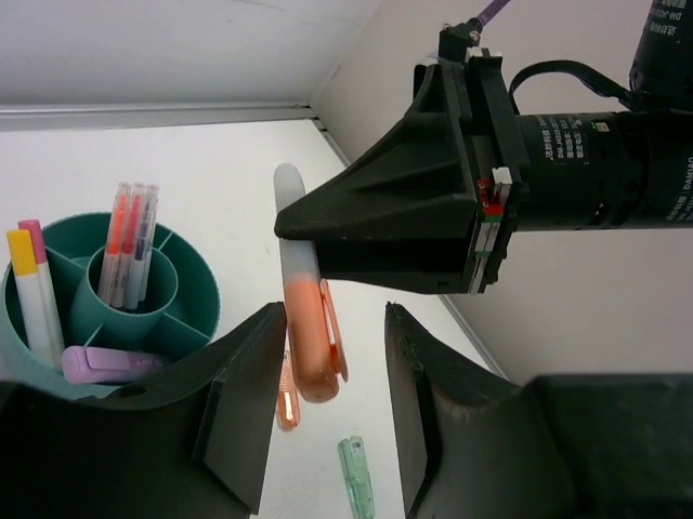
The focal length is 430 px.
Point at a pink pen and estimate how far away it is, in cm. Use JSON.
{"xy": [42, 260], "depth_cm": 29.3}
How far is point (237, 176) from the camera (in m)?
0.597
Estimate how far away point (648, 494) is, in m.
0.029
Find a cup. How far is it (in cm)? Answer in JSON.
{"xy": [195, 292], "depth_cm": 38.8}
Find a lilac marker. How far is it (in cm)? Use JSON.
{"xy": [108, 364], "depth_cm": 27.9}
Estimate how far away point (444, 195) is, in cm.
18.0
